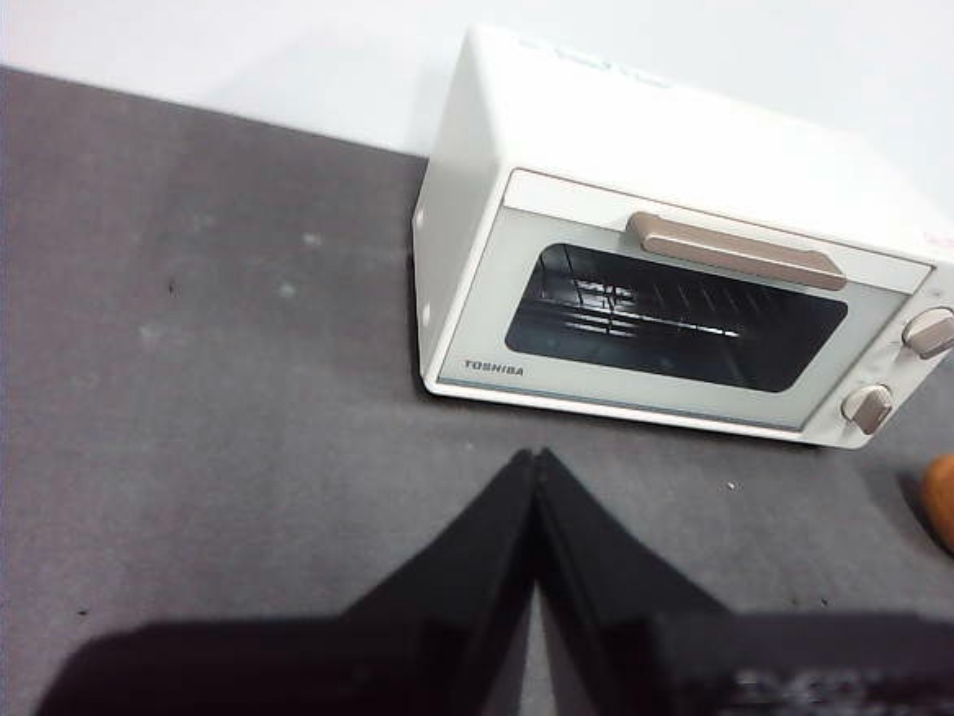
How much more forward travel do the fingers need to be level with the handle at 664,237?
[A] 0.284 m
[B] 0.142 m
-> [A] 0.284 m
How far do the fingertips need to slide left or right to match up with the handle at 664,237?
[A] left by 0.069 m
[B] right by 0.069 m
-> [B] right by 0.069 m
